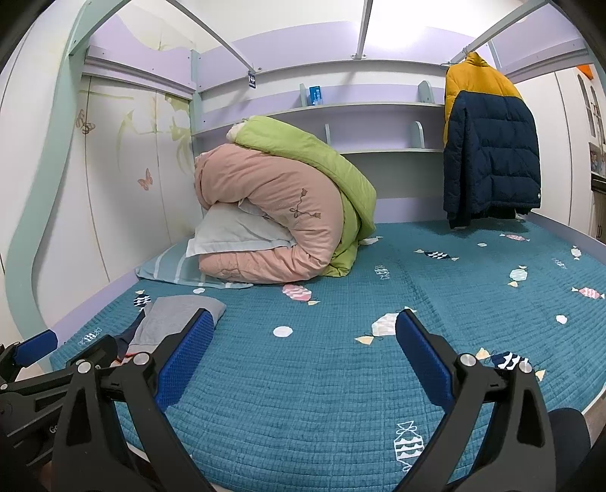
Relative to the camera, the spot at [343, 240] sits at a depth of 747 mm.
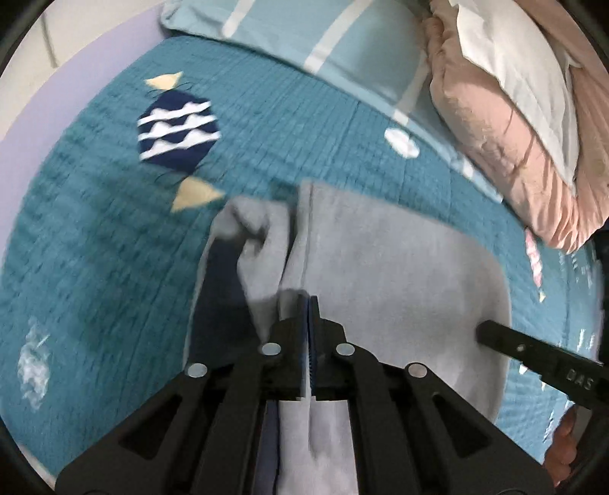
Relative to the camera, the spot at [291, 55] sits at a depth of 185 mm.
